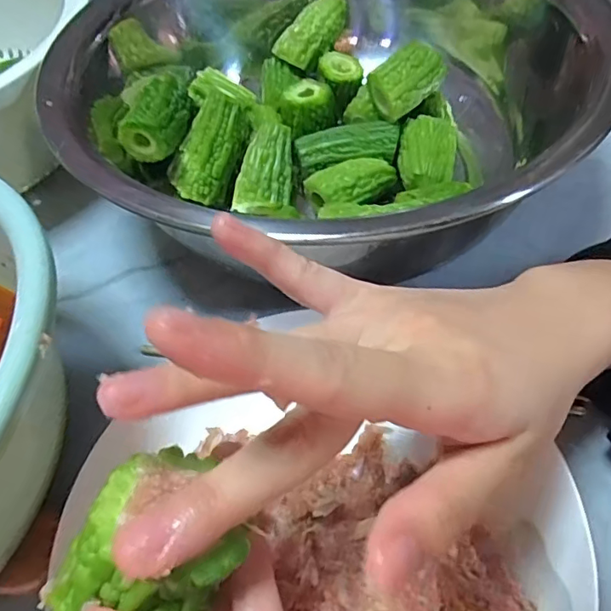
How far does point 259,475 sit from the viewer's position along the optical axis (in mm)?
136

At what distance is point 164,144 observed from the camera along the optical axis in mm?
337

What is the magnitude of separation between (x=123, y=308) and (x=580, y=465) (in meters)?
0.27

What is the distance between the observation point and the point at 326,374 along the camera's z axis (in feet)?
0.40

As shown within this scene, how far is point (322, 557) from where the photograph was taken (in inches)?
8.32

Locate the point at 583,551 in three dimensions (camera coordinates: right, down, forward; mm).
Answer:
(107, 94, 201)

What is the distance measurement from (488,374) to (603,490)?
14.7cm

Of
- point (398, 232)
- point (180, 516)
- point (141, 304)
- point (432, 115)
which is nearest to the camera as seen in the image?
point (180, 516)

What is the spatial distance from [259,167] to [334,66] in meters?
0.12

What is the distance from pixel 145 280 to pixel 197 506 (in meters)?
0.23

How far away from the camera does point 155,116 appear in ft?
1.09

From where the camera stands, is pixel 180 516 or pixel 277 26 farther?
pixel 277 26

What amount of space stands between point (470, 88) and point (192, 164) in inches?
8.15

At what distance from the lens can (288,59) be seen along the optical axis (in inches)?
15.86

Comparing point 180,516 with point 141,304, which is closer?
point 180,516

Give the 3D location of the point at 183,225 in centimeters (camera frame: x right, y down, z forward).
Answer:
(-4.9, -3.3, 22.1)

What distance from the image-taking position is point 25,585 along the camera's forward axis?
0.766ft

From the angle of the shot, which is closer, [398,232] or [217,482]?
[217,482]

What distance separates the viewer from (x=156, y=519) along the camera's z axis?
127mm

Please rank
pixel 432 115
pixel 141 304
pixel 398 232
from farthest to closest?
pixel 432 115, pixel 141 304, pixel 398 232

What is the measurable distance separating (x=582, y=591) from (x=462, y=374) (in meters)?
0.12

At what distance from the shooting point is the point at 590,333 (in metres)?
0.19

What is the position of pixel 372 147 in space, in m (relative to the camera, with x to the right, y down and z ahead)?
(0.046, -0.108, 0.361)
